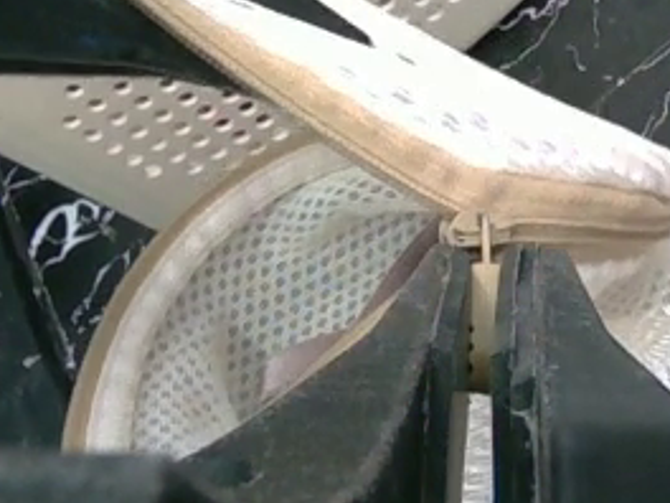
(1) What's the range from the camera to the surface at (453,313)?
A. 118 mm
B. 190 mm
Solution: A
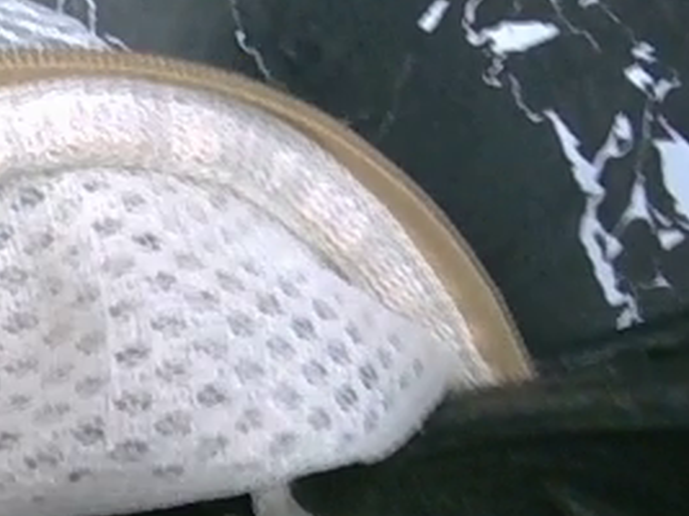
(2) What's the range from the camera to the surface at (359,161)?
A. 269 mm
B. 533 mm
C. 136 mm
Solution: C
